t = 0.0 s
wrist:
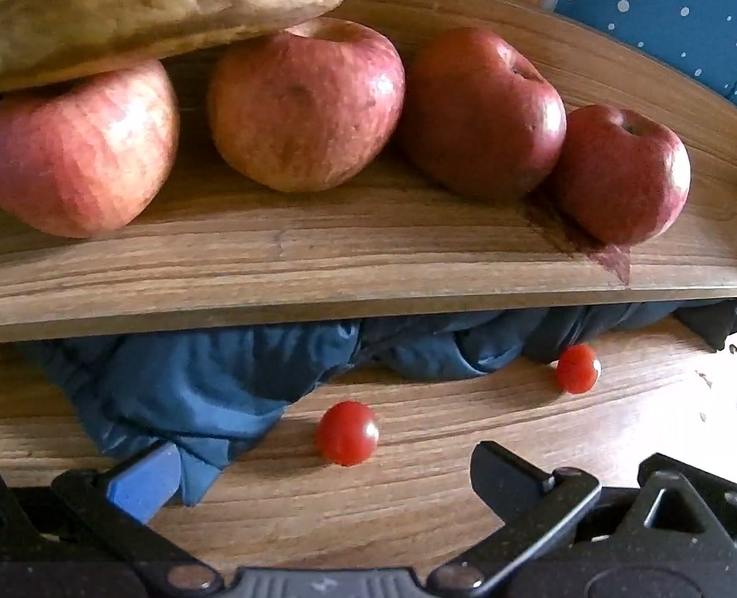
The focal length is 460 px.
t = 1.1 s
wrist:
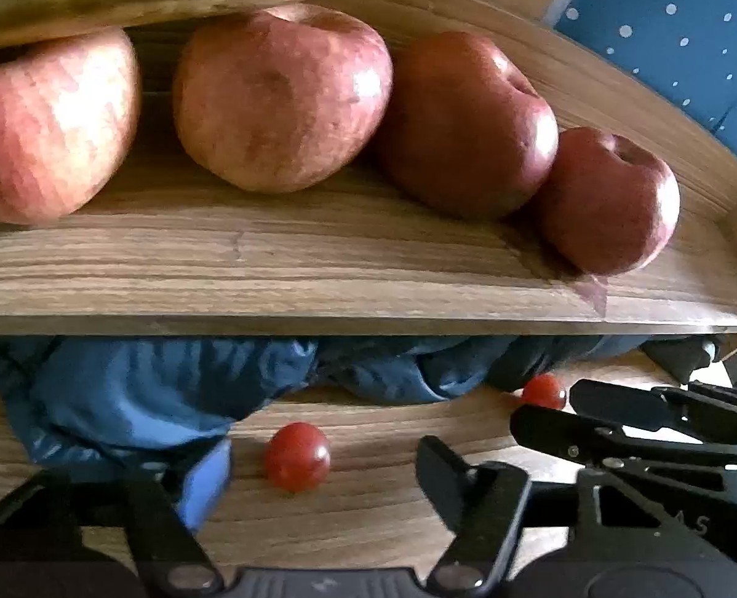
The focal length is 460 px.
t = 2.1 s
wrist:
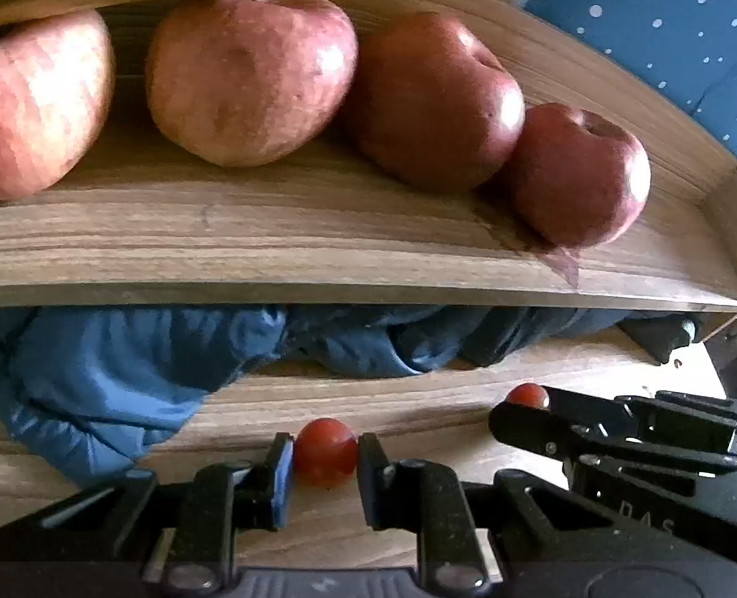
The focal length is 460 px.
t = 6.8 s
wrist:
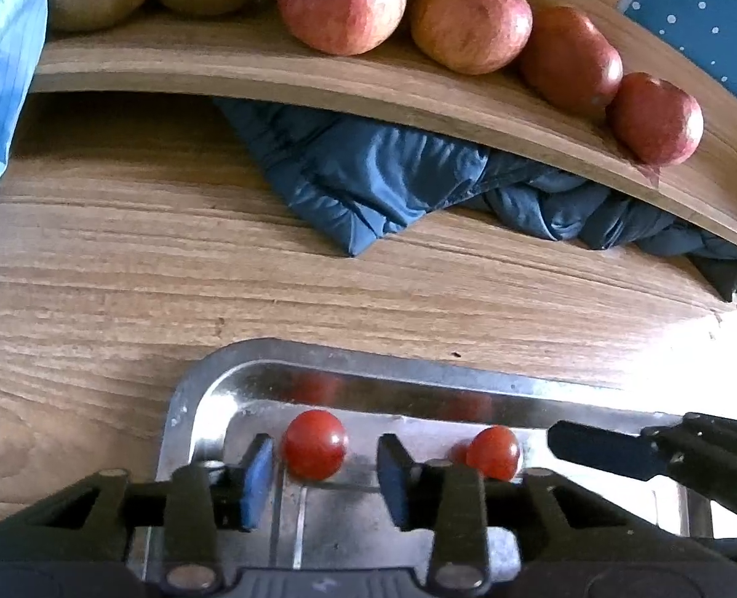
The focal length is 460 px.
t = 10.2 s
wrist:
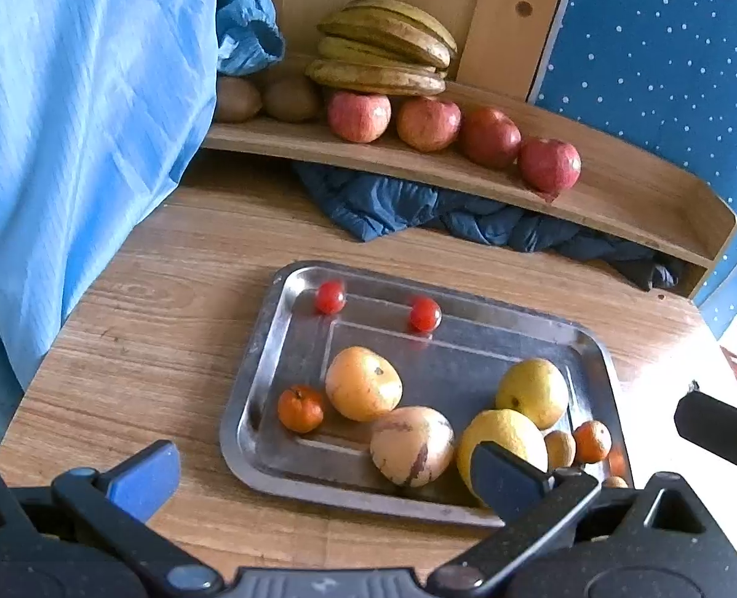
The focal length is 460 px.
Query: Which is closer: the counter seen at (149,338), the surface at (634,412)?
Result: counter seen at (149,338)
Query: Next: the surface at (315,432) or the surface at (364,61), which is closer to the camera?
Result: surface at (315,432)
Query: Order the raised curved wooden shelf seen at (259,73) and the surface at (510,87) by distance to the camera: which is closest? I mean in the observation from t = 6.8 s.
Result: raised curved wooden shelf seen at (259,73)
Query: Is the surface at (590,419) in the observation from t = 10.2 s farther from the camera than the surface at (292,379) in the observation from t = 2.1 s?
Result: yes
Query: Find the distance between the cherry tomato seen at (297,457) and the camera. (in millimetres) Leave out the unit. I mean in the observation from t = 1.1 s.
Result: 149
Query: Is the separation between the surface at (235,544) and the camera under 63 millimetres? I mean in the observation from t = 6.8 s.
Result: no
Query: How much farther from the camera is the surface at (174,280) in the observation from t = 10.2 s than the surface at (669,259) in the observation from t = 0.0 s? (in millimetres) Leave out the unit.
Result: 148
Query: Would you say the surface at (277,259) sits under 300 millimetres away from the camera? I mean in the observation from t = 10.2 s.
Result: no
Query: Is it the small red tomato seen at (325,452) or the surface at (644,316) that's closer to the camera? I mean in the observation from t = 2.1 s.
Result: small red tomato seen at (325,452)
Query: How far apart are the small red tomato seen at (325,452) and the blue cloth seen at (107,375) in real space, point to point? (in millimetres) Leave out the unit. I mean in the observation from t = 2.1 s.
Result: 75
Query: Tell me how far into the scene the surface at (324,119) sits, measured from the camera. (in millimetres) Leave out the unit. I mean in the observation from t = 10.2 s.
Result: 472
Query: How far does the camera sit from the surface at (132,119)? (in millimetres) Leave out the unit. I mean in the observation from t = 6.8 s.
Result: 239
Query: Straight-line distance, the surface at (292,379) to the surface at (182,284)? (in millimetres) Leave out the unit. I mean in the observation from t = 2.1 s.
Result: 78
